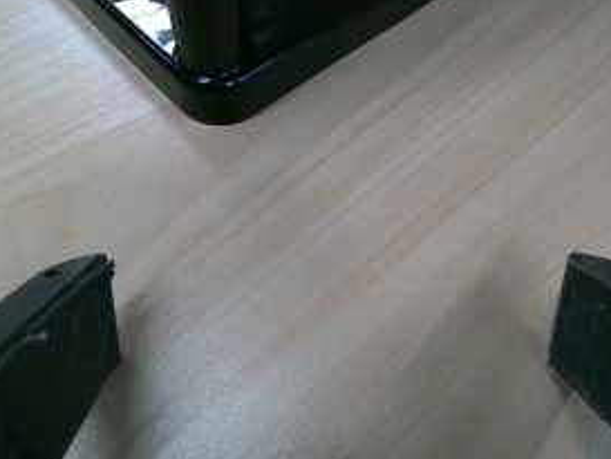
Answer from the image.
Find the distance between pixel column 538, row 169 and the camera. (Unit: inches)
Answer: Close to 4.9 in.
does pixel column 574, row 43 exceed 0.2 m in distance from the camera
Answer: No.
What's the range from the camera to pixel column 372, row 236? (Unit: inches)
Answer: The camera is 4.4 in from pixel column 372, row 236.
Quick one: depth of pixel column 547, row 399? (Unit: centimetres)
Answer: Maybe 9.7 cm.
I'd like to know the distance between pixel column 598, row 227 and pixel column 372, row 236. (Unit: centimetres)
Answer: approx 5.3 cm
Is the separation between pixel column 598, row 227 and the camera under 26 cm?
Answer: Yes.
